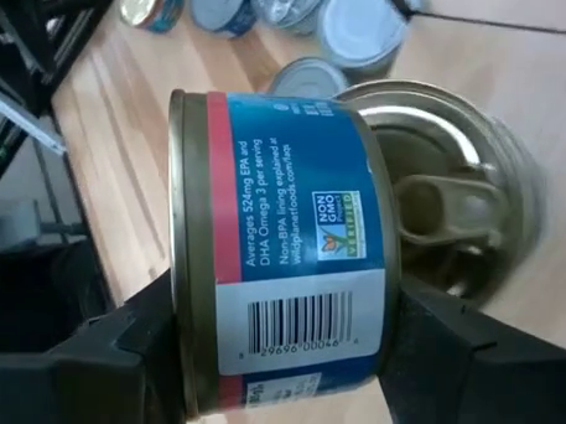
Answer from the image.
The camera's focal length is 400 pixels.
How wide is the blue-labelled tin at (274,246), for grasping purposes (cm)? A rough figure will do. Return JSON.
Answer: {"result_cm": 4}
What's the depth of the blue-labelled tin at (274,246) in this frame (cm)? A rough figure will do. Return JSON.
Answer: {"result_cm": 8}
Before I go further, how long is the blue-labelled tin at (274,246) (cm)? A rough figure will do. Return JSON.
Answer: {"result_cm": 7}
